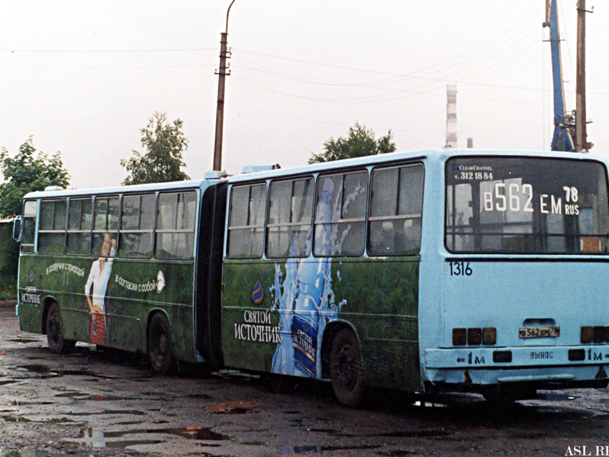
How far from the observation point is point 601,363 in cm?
1120

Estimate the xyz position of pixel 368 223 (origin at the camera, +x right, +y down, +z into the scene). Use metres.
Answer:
(0.72, -0.05, 11.80)

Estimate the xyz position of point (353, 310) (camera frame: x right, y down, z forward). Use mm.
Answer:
(546, 921, 11932)

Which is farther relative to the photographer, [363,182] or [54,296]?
[54,296]

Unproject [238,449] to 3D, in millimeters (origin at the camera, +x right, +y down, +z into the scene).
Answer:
(-567, 1911, 9179)

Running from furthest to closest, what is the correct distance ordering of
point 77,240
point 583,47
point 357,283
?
1. point 583,47
2. point 77,240
3. point 357,283

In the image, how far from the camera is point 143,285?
1680 centimetres

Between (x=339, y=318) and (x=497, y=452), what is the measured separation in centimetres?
360

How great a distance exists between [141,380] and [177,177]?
130 ft

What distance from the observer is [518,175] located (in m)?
11.1

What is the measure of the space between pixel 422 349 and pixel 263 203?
4293mm

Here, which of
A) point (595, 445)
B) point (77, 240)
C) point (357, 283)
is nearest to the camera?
point (595, 445)

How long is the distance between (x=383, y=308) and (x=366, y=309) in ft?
1.19

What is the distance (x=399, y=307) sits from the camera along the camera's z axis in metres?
11.1

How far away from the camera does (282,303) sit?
531 inches

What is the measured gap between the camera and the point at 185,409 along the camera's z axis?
11.9 m

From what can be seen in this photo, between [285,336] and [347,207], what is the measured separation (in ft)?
6.85

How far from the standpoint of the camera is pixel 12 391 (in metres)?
13.6

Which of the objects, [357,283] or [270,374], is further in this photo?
[270,374]

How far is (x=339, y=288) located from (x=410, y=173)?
179 cm

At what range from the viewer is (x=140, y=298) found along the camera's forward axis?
16.9 meters

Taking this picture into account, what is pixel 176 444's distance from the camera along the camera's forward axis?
9.46 m

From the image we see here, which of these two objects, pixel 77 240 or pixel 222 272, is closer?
pixel 222 272
